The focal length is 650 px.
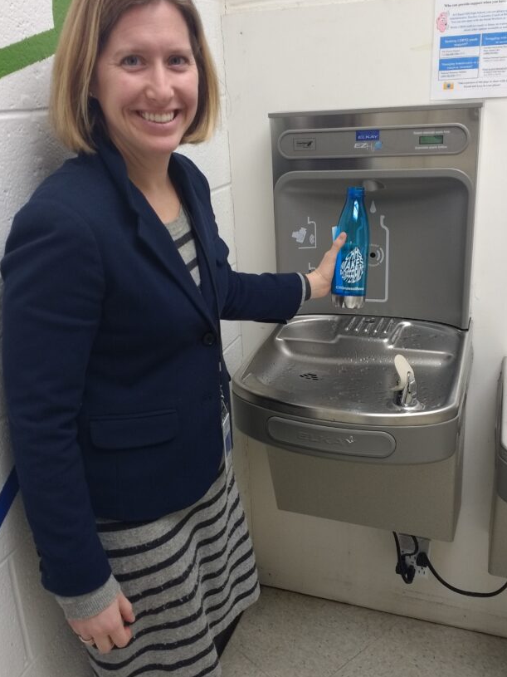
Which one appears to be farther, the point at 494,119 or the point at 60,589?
the point at 494,119

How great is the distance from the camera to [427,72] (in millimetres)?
1340

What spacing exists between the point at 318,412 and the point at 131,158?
0.56 m

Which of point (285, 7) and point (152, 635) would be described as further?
point (285, 7)

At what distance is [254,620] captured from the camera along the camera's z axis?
6.04ft

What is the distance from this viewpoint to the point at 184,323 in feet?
3.10

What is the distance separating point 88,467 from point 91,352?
6.6 inches

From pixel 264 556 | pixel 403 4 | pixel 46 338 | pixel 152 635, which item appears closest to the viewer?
pixel 46 338

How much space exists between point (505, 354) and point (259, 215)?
0.66 m

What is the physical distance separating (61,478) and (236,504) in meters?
0.49

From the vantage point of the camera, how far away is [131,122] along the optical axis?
2.92 ft

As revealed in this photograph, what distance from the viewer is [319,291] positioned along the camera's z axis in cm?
136

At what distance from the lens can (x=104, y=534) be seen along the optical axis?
974mm

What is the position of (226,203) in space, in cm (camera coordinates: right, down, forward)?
(-7, -33, 157)

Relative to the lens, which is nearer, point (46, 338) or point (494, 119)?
point (46, 338)

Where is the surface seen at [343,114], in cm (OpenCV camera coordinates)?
(19, -47, 135)

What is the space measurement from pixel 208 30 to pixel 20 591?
3.83 ft

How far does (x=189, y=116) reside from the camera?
37.5 inches

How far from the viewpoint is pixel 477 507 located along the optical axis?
1626 mm

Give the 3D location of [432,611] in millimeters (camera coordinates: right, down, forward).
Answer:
(490, 746, 1791)

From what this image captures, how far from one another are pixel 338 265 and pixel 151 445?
23.7 inches

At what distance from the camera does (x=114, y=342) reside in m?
0.90

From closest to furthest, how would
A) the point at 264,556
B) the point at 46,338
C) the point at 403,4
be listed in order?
the point at 46,338, the point at 403,4, the point at 264,556
